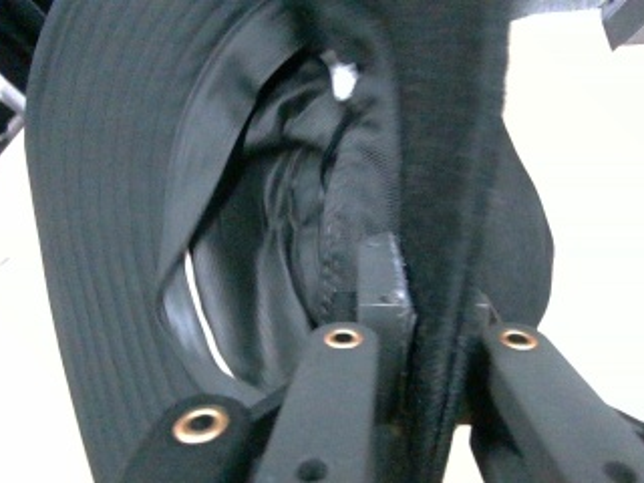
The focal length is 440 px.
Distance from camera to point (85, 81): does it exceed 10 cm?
Yes.
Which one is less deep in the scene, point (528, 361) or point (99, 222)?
point (528, 361)
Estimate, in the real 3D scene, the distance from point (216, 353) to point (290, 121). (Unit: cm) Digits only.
11.8
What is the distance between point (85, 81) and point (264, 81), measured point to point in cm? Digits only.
9.1
